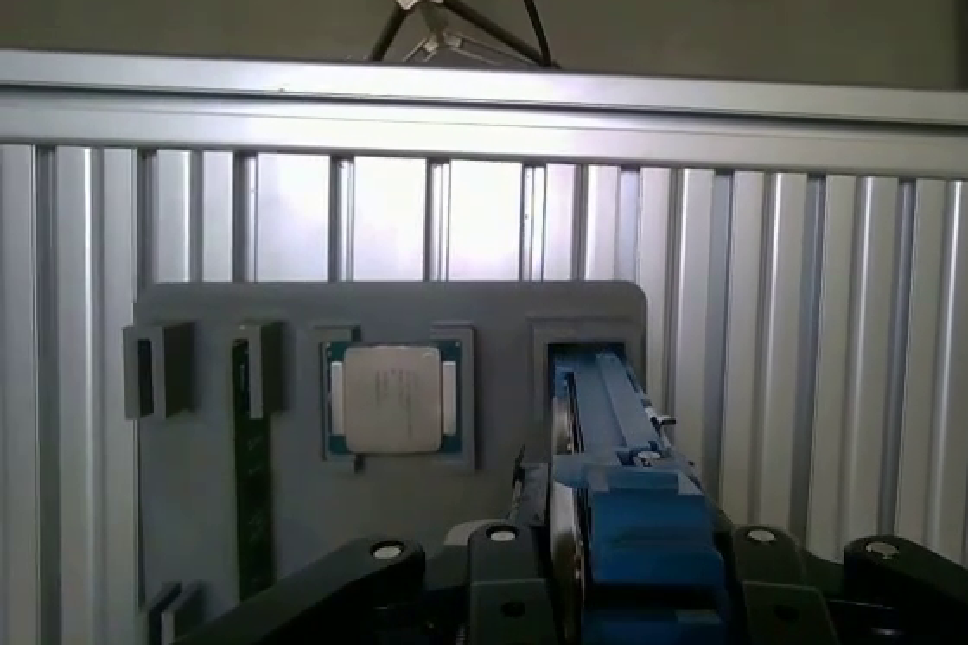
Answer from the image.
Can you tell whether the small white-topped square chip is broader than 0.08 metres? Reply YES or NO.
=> NO
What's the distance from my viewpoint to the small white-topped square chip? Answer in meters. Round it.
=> Approx. 0.27 metres
